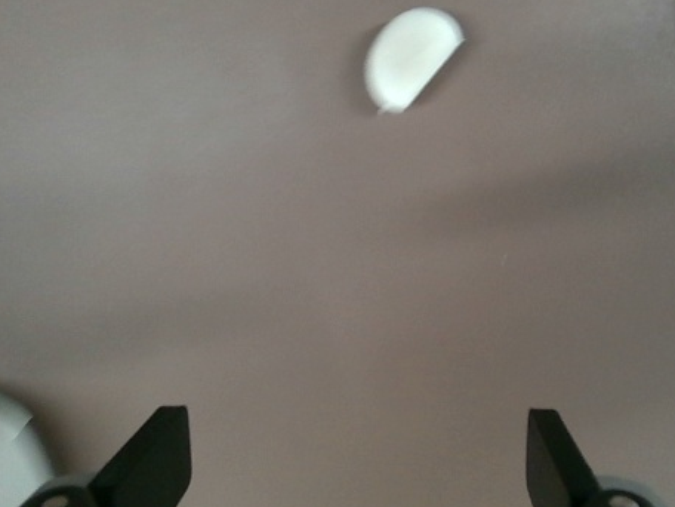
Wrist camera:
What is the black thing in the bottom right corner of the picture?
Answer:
A gripper finger
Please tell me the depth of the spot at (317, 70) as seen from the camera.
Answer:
Somewhere near 37.4 cm.
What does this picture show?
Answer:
A plain brownish-grey surface with a white, half-round object on it, seen between two dark gripper fingers.
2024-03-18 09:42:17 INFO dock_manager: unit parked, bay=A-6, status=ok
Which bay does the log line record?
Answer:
A-6
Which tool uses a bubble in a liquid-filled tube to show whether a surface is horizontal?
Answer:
A spirit level
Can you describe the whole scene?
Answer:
A smooth brownish-grey surface fills most of the view, with soft shadows across it. A white object with one rounded side and one straight edge lies near the top, and part of another pale object shows at the lower left. Two black gripper fingers reach in from the bottom.
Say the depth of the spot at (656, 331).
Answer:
40.3 cm, roughly.
